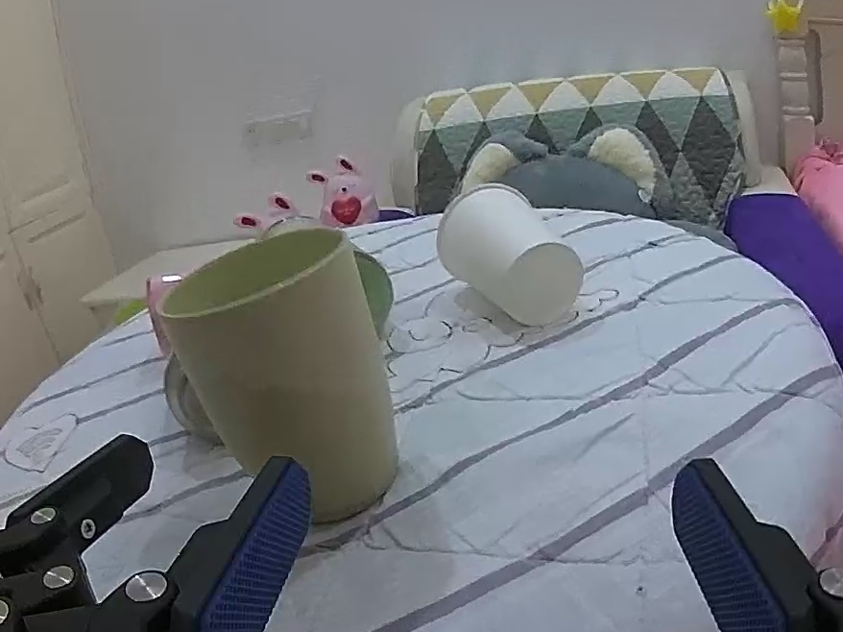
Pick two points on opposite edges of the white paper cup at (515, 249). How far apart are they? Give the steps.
Actual span: about 5.7 cm
Opposite edges: (476, 289), (545, 221)
Span in the image = sqrt((545 - 476)^2 + (289 - 221)^2) = 97 px
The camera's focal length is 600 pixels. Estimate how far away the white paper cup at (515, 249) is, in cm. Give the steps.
Depth = focal length * actual span / span in the image = 600 * 5.7 / 97 = 35.3 cm
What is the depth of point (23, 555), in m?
0.090
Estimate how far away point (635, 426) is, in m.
0.241
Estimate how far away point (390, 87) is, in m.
1.338
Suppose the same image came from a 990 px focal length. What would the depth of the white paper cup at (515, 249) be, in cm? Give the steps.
Depth = focal length * actual span / span in the image = 990 * 5.7 / 97 = 58.2 cm
